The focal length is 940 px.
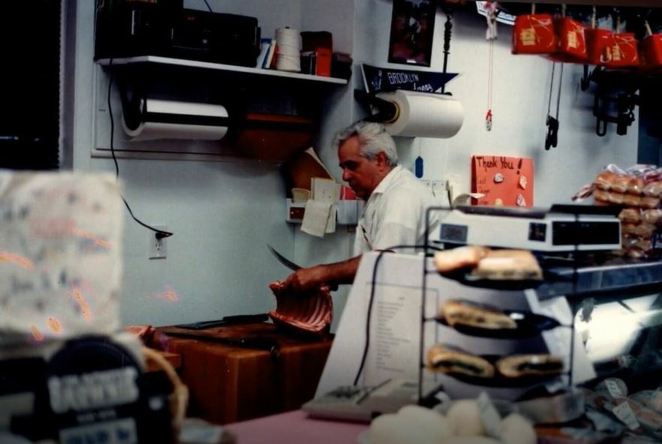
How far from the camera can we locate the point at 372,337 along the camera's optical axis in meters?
2.26

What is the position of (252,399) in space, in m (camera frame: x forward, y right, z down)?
(2.80, -0.23, 0.53)

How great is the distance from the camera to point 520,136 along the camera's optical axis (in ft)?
18.4

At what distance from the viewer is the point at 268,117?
4219mm

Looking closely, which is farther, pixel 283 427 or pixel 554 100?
pixel 554 100

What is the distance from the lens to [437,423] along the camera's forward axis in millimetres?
1732

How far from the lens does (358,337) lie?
2.28 metres

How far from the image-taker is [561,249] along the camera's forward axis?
7.16 feet

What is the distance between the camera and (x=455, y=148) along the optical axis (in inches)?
201

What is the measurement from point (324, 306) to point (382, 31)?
1916 mm

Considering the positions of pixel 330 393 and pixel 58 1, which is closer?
pixel 330 393

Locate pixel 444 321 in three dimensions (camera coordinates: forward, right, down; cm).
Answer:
(196, 24, 21)

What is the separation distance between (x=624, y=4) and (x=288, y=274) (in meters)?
2.45

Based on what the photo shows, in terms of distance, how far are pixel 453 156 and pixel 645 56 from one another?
1.16 m

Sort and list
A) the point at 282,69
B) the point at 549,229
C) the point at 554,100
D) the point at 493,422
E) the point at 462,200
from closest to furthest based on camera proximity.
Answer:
the point at 493,422 < the point at 549,229 < the point at 282,69 < the point at 462,200 < the point at 554,100

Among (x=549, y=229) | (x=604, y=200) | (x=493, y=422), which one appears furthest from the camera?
(x=604, y=200)

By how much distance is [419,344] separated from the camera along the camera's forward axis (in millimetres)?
2209

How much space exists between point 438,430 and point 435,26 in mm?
3527

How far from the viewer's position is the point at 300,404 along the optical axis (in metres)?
2.92

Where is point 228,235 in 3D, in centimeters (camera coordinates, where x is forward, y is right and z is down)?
(430, -47, 6)

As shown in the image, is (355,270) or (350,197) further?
(350,197)

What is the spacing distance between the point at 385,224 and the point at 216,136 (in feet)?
2.74

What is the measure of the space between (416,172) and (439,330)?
2.75m
